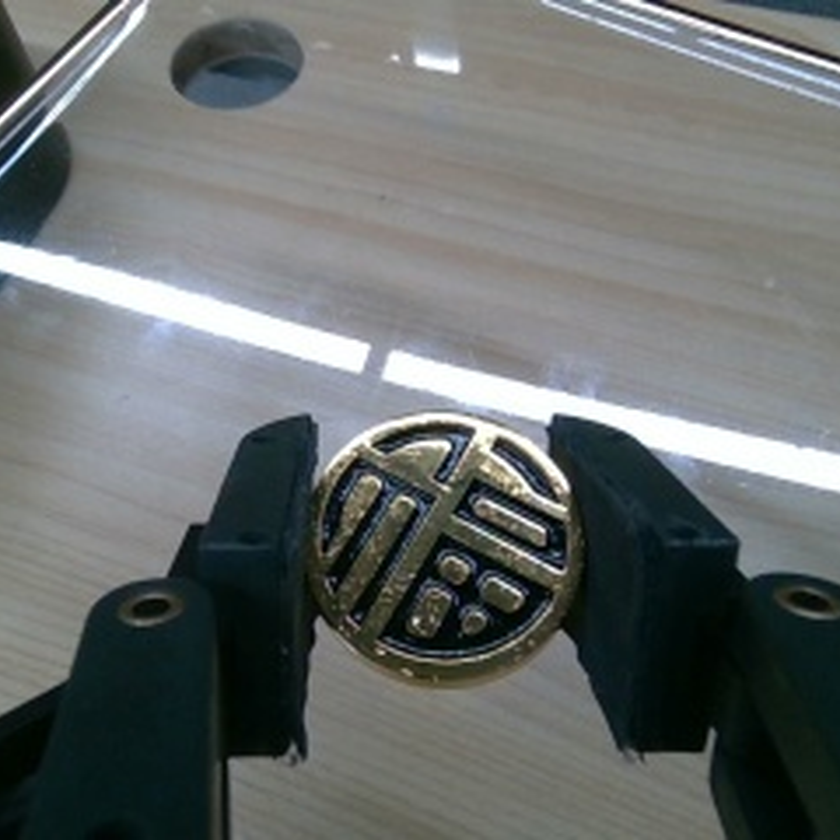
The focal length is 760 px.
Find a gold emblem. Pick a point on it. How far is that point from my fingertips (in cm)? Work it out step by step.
Where the fingertips would meet: pixel (426, 464), depth ≈ 11.2 cm
Gold emblem: pixel (446, 544), depth ≈ 8.3 cm
Ahead = object depth − fingertip depth = 8.3 − 11.2 = -2.9 cm
Right of the fingertips ≈ 0.0 cm
Down from the fingertips ≈ 0.7 cm
Straight-line distance = √(ahead² + right² + down²) = √((-2.9)² + 0.0² + 0.7²) = 3.0 cm
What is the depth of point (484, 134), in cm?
26.4
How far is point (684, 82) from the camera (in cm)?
27.1
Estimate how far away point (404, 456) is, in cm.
8.7
